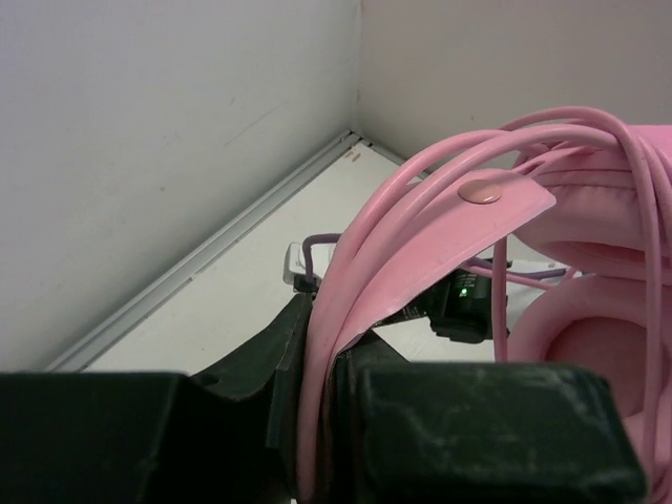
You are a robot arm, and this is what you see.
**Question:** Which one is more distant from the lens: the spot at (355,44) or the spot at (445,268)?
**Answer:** The spot at (355,44)

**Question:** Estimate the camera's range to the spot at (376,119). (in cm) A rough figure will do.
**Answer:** About 94 cm

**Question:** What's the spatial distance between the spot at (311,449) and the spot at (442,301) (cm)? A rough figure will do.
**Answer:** About 36 cm

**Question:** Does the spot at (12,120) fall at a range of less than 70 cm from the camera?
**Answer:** Yes

